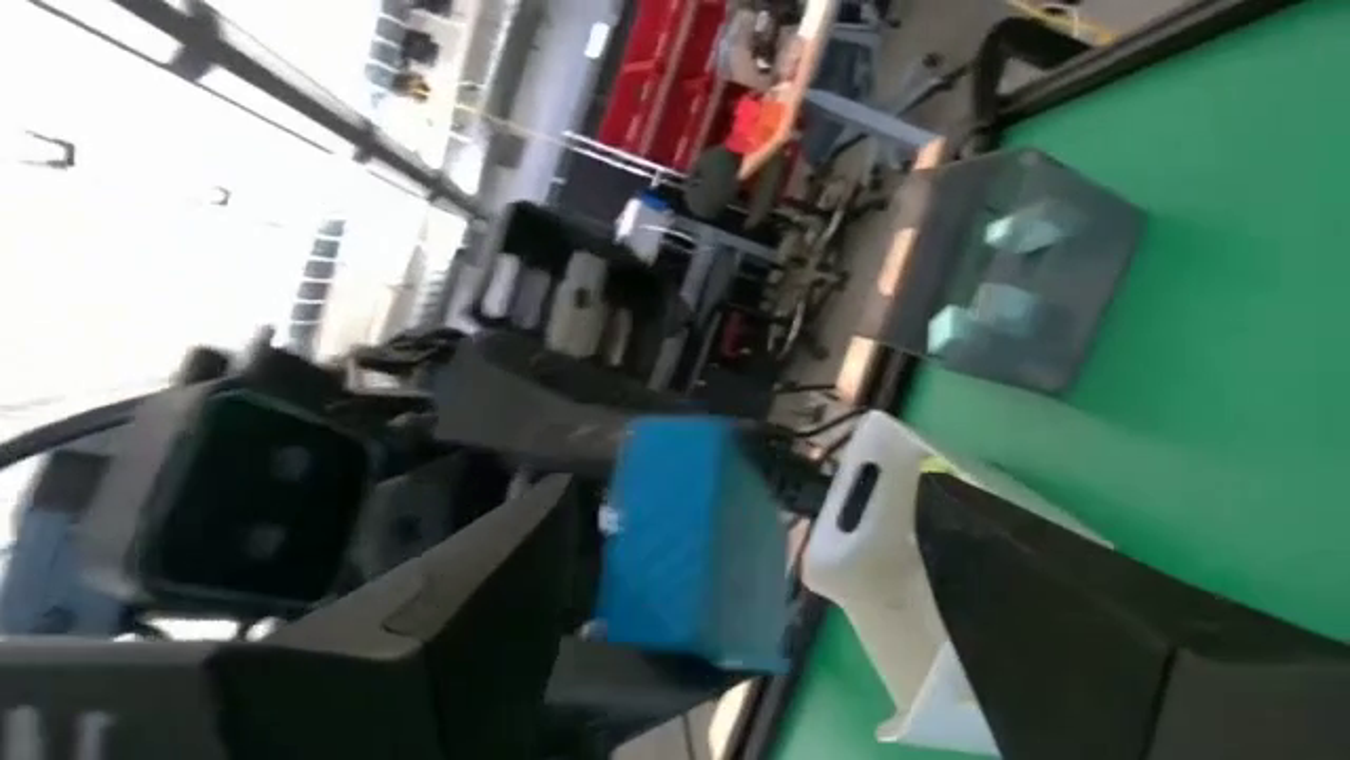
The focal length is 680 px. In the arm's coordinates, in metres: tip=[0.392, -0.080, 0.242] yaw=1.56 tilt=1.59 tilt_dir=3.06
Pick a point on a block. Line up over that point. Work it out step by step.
Block: at (680, 535)
Going straight down, the gripper lands at: (743, 500)
Offset right in the image ≈ -0.001 m
Offset up in the image ≈ -0.015 m
Image right, in the arm's axes = (cos(yaw), sin(yaw)) = (cos(1.56), sin(1.56)) = (0.011, 1.000)
Image up, in the arm's axes = (-sin(yaw), cos(yaw)) = (-1.000, 0.011)
Move = offset right · image right + offset up · image up = -0.001 · (0.011, 1.000) + (-0.015) · (-1.000, 0.011) = (0.015, -0.001) m
Goal = tip + move = (0.392, -0.080) + (0.015, -0.001) = (0.407, -0.081) m
Distance to move = √(0.015² + (-0.001)²) = 0.015 m
Lined up to begin with (within 0.02 m)? 0.015 < 0.02, so yes
